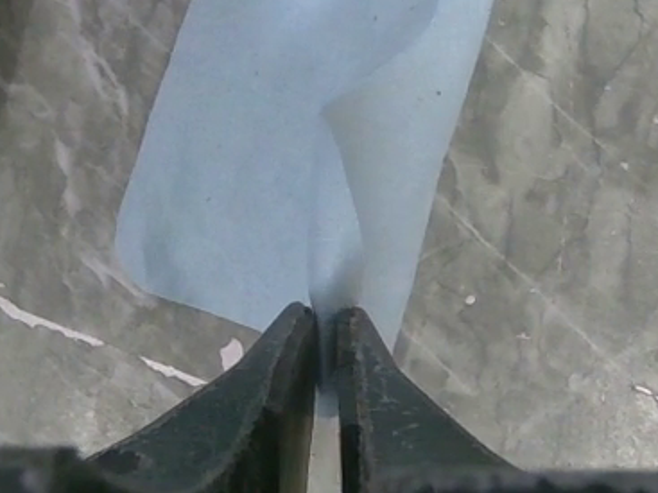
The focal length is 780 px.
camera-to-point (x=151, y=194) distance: 194 mm
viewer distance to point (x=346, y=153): 186 mm
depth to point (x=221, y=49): 189 mm
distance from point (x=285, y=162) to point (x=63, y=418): 87 mm
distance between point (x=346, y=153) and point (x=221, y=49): 40 mm
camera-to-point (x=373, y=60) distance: 185 mm
